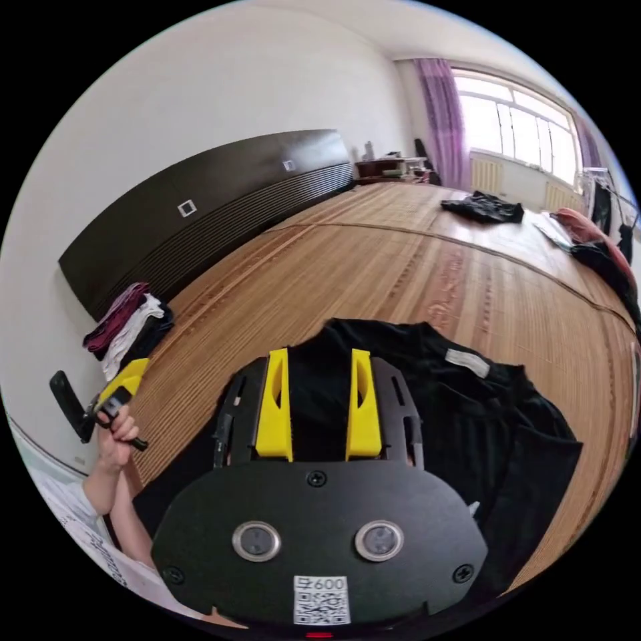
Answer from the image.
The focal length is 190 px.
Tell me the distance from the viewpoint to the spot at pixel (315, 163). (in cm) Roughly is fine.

156 centimetres.

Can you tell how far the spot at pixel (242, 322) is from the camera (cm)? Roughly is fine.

61 centimetres.

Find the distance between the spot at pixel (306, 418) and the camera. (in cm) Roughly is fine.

35 centimetres.

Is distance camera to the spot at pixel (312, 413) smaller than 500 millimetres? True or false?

True.

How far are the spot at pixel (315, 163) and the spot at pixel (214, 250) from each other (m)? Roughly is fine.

1.43 metres.

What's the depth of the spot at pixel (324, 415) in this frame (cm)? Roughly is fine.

35 centimetres.

